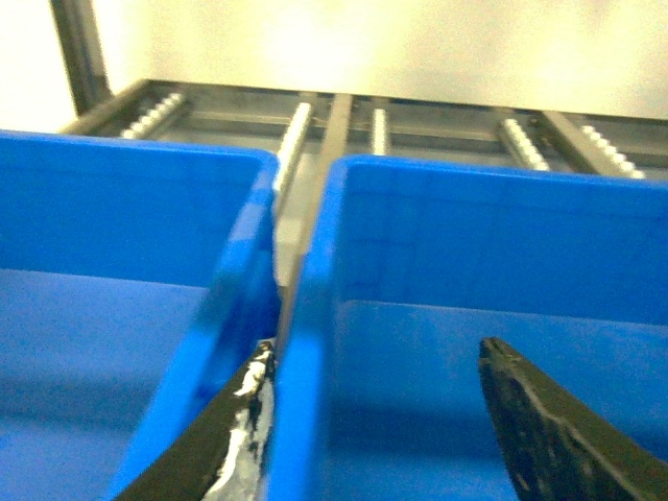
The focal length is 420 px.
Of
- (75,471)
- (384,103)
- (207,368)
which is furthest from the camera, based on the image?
(384,103)

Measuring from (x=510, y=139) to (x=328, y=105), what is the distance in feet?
1.321

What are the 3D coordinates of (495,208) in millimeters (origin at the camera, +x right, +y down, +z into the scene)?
(129, -42, 354)

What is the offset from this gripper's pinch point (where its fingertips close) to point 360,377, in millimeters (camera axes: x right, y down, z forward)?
(7, 81, 265)

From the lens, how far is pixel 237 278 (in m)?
0.230

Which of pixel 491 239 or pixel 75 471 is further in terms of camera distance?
pixel 491 239

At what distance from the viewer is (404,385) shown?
36.2 centimetres

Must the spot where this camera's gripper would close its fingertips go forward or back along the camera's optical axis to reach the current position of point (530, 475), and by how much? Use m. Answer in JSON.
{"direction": "back", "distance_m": 0.022}

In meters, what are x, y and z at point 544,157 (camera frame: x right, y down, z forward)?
(0.412, -0.207, 0.853)

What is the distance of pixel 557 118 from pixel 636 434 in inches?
30.16

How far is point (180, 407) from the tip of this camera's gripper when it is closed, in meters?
0.104

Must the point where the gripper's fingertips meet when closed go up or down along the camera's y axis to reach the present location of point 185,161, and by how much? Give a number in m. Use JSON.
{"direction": "up", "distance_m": 0.102}

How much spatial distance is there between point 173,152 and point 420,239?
0.725ft

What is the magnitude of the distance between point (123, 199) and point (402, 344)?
0.934 ft

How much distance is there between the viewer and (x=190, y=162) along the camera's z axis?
0.342 m

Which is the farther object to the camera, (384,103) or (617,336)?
(384,103)

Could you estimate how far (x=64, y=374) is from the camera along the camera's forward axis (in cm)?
35.9

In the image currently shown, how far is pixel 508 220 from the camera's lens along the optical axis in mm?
361

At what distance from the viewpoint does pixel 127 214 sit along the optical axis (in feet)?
1.252

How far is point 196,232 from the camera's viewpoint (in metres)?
0.387

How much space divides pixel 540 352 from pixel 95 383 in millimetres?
400

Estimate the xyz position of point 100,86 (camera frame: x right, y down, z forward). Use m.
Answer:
(-0.481, -0.343, 0.832)

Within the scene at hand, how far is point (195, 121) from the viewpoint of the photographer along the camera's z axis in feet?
3.073

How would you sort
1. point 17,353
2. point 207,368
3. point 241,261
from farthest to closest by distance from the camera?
point 17,353 > point 241,261 > point 207,368

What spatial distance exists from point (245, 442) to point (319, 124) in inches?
35.91

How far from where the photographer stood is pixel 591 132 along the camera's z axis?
860 millimetres

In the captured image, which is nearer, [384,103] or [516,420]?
[516,420]
